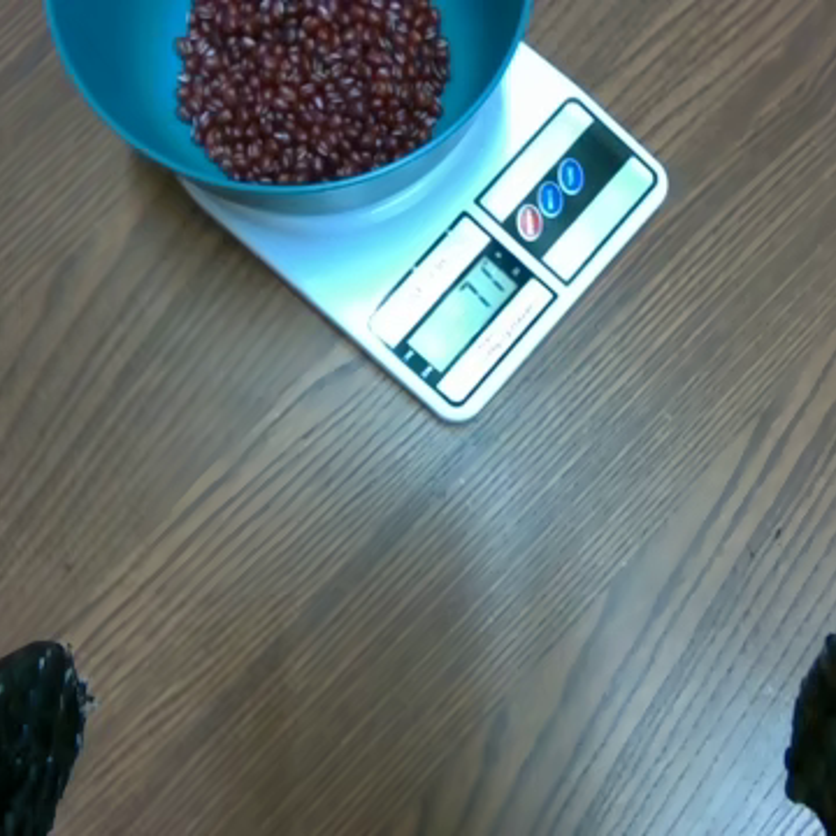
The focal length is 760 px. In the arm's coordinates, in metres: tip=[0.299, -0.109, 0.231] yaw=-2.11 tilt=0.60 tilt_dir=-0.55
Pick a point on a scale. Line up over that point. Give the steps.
Scale: pixel (442, 270)
Spot straight below the gripper: (440, 577)
Offset right in the image: about -0.001 m
Offset up in the image: about 0.131 m
Image right, in the arm's axes = (cos(yaw), sin(yaw)) = (cos(-2.11), sin(-2.11)) = (-0.513, -0.858)
Image up, in the arm's axes = (-sin(yaw), cos(yaw)) = (0.858, -0.513)
Move = offset right * image right + offset up * image up = -0.001 * (-0.513, -0.858) + 0.131 * (0.858, -0.513) = (0.113, -0.066) m
New position = tip + move = (0.299, -0.109) + (0.113, -0.066) = (0.412, -0.175) m
Length of the move = sqrt(0.113^2 + (-0.066)^2) = 0.131 m
Lined up before moving (within 0.02 m)? 0.131 >= 0.02, so no
